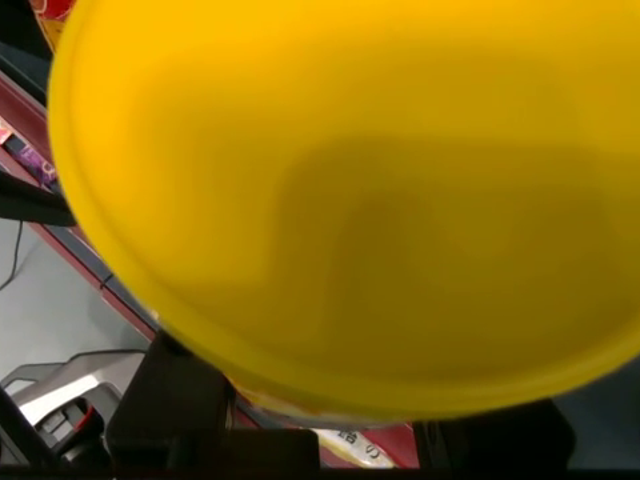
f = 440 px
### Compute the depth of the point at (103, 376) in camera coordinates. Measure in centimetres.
Approximately 89.7 cm

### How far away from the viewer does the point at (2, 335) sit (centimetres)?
Approximately 110.1 cm

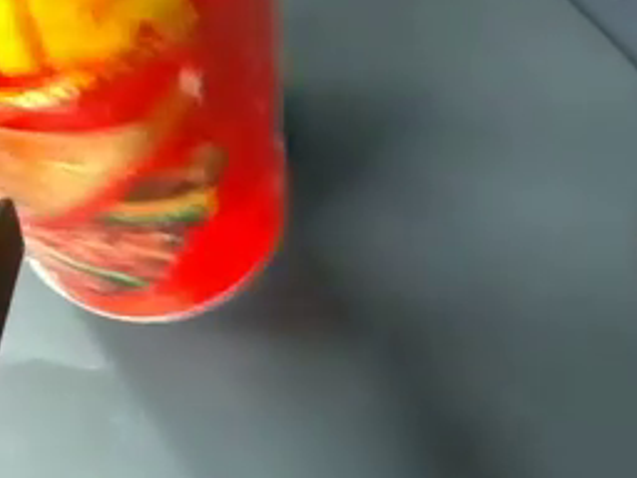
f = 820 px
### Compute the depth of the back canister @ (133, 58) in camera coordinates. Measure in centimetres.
Approximately 10.1 cm

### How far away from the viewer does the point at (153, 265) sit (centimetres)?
Approximately 15.0 cm

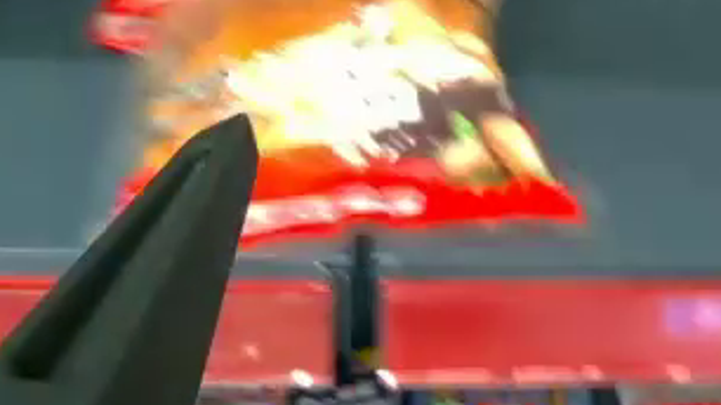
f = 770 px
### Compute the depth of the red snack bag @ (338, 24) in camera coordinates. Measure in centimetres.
Approximately 30.3 cm

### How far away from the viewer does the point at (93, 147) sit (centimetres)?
Approximately 37.6 cm

